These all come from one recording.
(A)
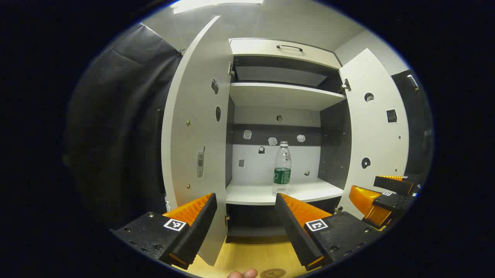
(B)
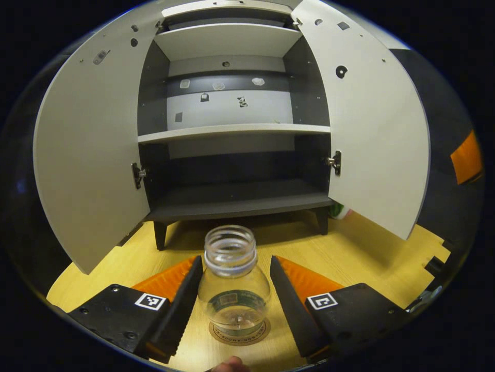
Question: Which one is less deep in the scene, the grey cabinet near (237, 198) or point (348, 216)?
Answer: The grey cabinet near (237, 198)

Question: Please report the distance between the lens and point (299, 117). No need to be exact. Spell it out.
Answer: Fifty-three centimetres

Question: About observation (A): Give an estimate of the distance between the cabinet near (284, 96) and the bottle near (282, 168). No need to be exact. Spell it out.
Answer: Thirty-three centimetres

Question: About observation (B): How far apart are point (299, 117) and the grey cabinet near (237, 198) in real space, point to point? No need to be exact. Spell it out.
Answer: Forty-one centimetres

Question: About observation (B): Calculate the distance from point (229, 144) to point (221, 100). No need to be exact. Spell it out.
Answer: Twenty-one centimetres

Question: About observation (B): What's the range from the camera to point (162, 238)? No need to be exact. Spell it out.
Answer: Thirty-seven centimetres

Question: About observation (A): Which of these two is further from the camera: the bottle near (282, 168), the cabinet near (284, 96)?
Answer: The cabinet

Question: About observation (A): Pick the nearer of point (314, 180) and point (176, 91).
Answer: Point (176, 91)

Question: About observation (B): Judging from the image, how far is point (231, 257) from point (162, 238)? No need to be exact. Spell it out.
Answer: Thirty-six centimetres

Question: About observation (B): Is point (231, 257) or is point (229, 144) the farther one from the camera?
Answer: Point (229, 144)

